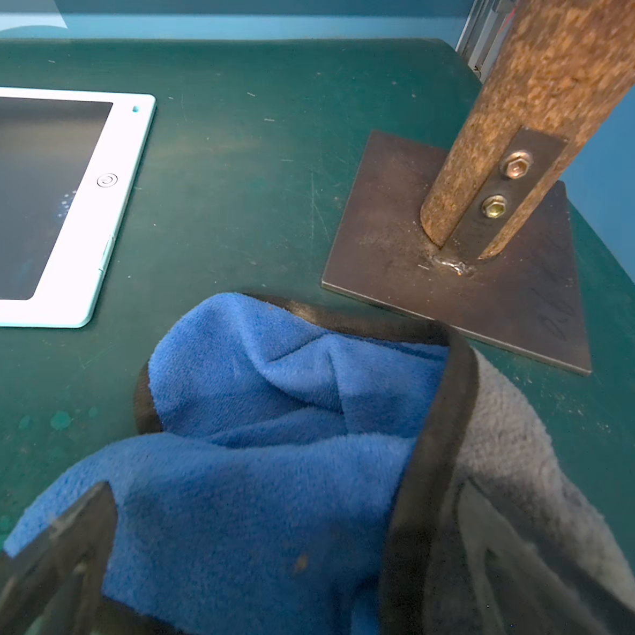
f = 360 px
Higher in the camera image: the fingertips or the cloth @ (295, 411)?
The cloth @ (295, 411).
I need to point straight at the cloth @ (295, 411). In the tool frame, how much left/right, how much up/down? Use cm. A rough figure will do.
Right: 1cm, then down: 2cm.
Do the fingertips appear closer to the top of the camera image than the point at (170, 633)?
Yes.
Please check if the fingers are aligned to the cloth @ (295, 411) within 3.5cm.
Yes.
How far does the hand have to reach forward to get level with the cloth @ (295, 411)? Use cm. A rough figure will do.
6cm.
